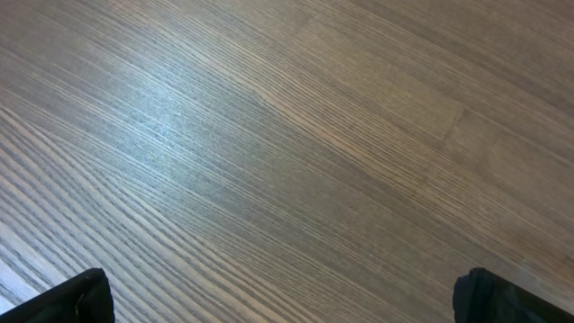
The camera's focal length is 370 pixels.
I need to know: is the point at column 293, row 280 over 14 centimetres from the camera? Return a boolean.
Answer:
true
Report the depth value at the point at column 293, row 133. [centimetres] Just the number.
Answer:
31.4
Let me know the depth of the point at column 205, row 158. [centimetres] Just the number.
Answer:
30.4
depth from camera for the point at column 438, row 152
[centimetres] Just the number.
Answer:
31.8
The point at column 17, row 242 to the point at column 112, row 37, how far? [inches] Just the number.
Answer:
7.3
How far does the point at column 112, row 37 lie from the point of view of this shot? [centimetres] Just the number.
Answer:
32.5
